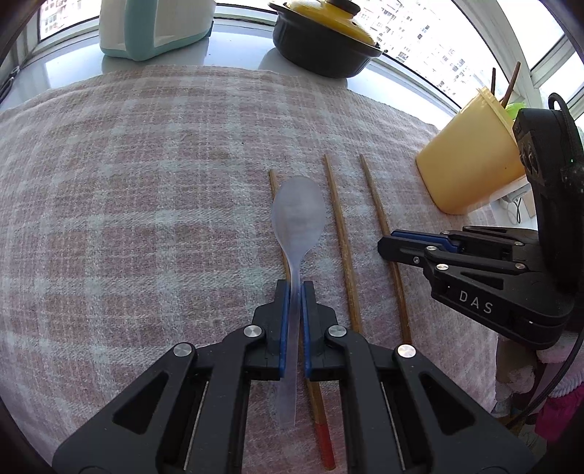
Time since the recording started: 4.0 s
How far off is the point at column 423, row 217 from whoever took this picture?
Looks like 21.3 centimeters.
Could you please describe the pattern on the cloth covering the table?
The cloth has a woven texture with a grid of faint lines.
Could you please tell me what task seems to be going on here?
Handling utensils on a table
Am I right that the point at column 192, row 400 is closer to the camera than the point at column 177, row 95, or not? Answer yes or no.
yes
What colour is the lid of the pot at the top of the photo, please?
The lid of the pot is yellow.
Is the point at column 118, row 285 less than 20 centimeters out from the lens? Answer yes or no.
yes
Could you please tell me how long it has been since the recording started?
It has been 4.0 s since the recording started.
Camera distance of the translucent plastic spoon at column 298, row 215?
Close to 14.3 centimeters.
